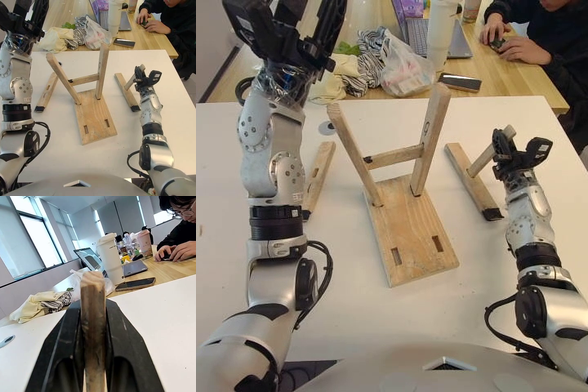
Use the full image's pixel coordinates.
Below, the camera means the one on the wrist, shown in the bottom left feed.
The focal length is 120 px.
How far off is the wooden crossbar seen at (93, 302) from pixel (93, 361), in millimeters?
35 millimeters
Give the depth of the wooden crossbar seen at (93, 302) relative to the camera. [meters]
0.06 meters
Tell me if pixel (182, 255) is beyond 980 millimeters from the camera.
nope
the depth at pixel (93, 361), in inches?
3 inches
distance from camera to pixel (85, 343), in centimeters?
7 centimeters
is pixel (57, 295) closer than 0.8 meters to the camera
yep
